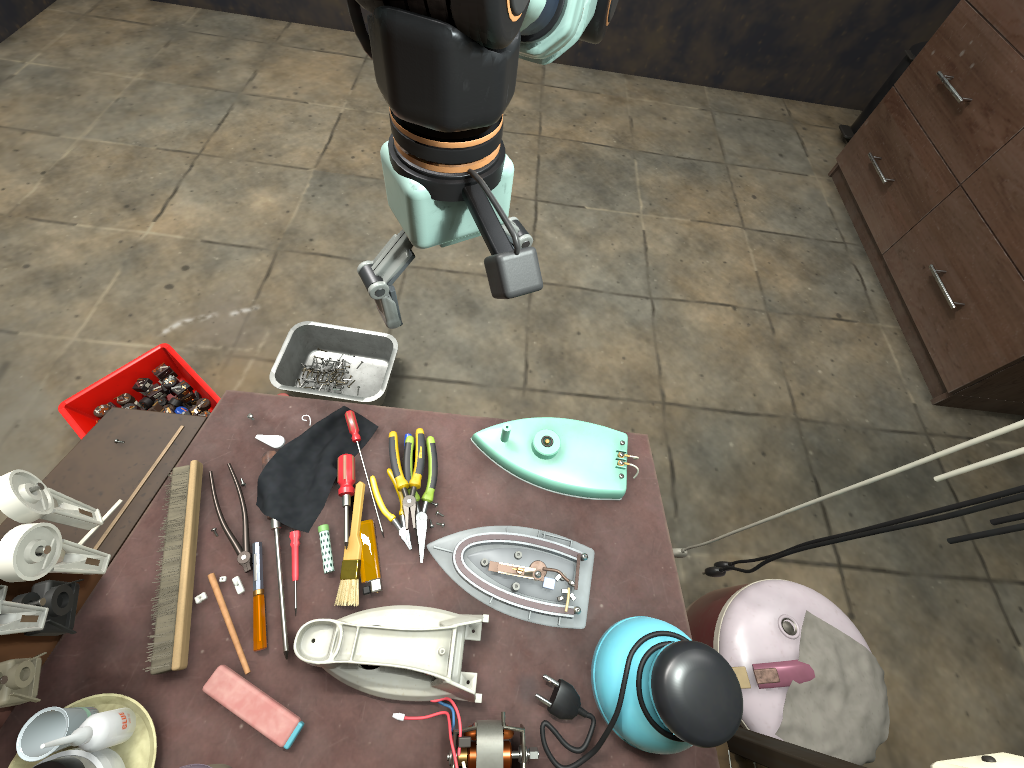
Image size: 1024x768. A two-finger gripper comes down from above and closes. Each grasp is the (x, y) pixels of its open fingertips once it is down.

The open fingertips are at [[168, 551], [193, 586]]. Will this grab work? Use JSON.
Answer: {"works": false, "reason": "too_narrow"}

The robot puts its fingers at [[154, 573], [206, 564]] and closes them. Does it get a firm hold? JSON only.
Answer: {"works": true}

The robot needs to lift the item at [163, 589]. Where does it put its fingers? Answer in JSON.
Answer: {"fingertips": [[157, 563], [206, 552]]}

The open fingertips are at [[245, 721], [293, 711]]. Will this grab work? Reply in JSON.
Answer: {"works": false, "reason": "too_narrow"}

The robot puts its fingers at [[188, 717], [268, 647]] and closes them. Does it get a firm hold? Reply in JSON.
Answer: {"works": false, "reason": "blocked"}

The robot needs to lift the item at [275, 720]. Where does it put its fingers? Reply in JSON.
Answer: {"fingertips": [[211, 722], [266, 663]]}

